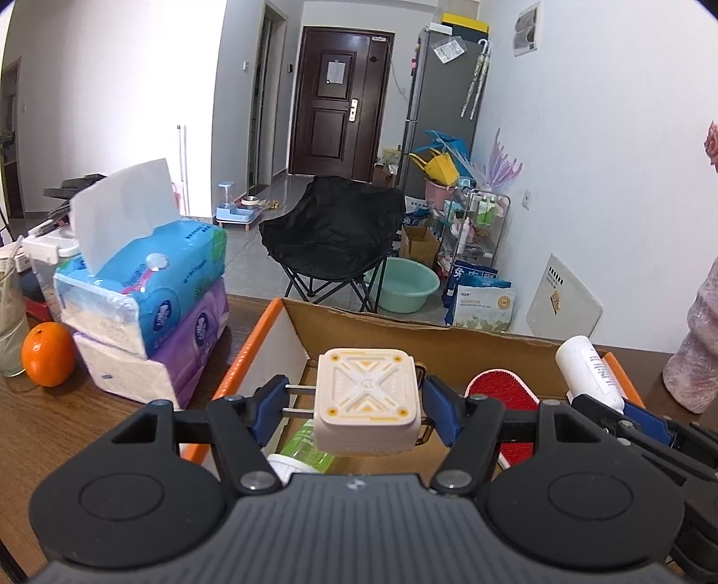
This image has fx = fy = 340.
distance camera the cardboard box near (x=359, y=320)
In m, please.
The depth is 0.28 m.
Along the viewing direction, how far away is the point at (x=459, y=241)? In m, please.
That's 1.78 m.
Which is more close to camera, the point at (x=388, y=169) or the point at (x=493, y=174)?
It looks like the point at (x=493, y=174) is nearer.
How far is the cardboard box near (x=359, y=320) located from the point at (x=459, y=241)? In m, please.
Just about 1.64 m.
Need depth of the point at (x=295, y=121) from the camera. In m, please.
It's 3.90 m away.
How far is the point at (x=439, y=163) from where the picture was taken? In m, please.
That's 2.19 m.
